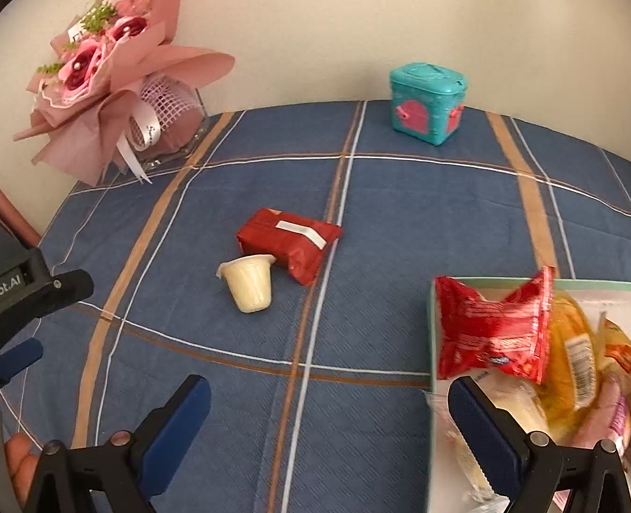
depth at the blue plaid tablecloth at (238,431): 172 millimeters
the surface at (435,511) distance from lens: 116 millimeters
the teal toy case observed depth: 271 millimeters
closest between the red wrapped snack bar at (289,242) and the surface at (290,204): the red wrapped snack bar at (289,242)
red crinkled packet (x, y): (490,333)
